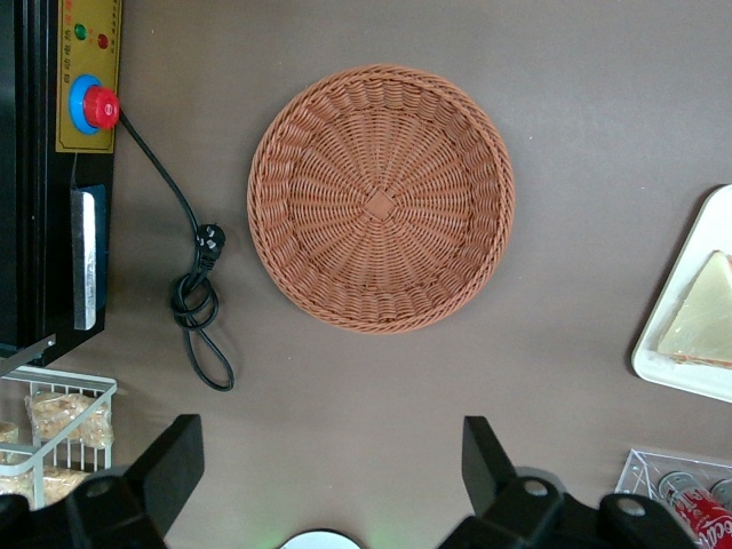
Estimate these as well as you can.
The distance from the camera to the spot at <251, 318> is 58 centimetres.
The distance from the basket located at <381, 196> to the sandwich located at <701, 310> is 43 centimetres.
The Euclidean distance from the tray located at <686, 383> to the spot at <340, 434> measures 47 centimetres.
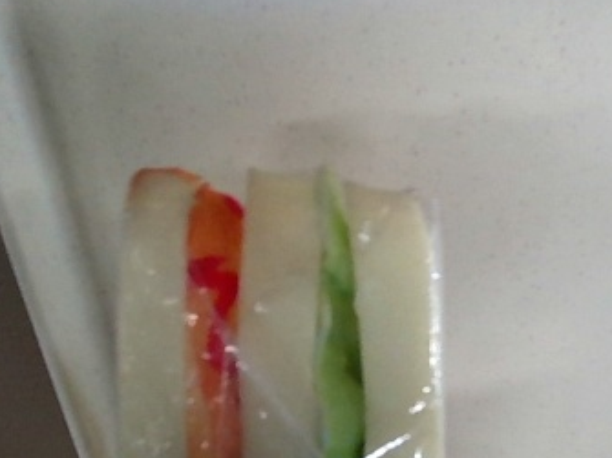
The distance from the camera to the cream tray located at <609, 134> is 15 centimetres.
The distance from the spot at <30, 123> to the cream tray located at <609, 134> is 12 centimetres.
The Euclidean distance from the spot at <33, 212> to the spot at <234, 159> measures 4 centimetres.
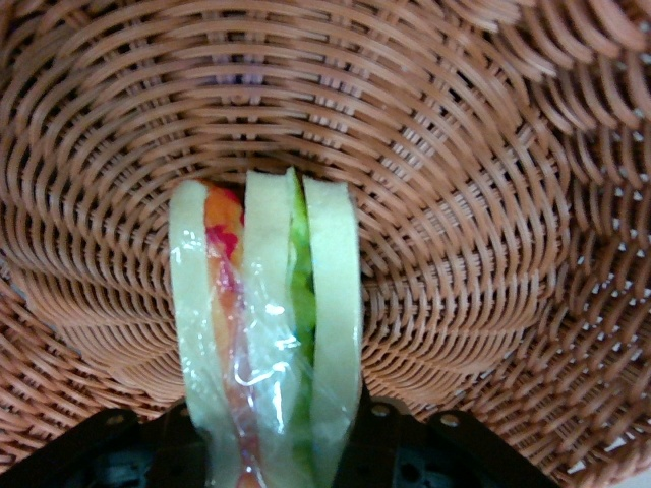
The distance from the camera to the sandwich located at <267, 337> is 10 centimetres.
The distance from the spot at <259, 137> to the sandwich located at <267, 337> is 6 centimetres.
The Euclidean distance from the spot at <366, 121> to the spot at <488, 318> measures 9 centimetres.
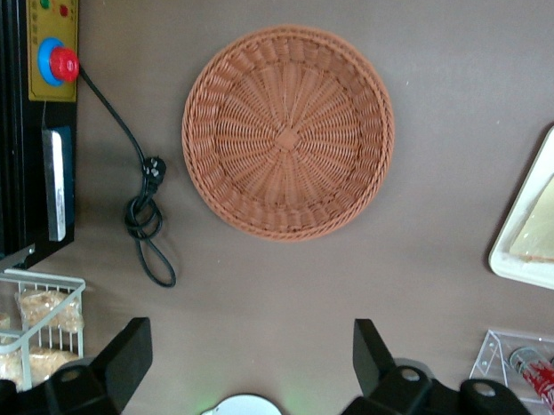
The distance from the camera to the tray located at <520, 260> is 56 centimetres.
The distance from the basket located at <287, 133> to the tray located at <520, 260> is 44 centimetres.
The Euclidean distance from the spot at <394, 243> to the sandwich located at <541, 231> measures 23 centimetres.
